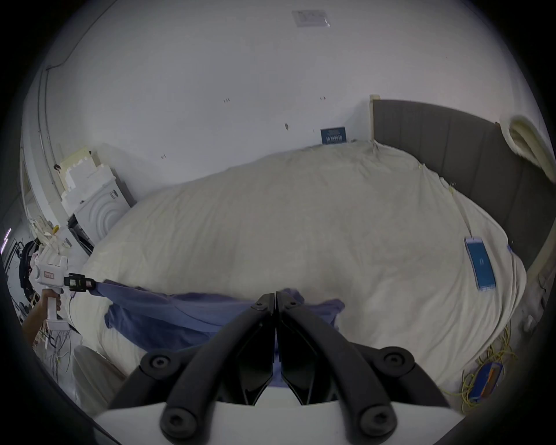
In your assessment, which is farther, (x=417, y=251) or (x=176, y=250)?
(x=176, y=250)

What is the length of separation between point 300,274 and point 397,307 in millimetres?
203

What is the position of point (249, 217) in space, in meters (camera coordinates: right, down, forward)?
(-0.091, -0.017, 0.516)

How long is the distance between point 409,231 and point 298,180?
1.443 ft

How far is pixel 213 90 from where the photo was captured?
2.573ft

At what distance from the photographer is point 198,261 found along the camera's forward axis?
1.361ft

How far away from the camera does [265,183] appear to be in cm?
68.4

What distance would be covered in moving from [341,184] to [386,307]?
1.399 feet

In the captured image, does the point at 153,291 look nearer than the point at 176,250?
Yes

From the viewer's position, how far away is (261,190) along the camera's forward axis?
64.2 centimetres

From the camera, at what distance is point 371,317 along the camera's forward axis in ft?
0.731

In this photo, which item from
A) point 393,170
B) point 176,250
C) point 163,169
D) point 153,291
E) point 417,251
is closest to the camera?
point 417,251

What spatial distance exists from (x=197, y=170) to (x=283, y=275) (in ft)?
3.737

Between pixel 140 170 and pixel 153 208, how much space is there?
63.6cm

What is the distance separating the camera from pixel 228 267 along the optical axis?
0.380 m

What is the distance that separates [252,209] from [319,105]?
86.2 centimetres

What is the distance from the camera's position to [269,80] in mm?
771

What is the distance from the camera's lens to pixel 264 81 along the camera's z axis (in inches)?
30.49

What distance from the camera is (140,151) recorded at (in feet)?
3.196

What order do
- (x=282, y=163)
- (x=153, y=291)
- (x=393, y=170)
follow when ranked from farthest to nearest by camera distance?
(x=282, y=163) > (x=393, y=170) > (x=153, y=291)

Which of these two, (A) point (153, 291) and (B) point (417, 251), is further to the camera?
(A) point (153, 291)

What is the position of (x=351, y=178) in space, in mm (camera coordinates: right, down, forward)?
(269, -165, 559)

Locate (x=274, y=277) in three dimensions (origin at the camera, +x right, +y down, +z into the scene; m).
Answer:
(-0.009, 0.115, 0.336)
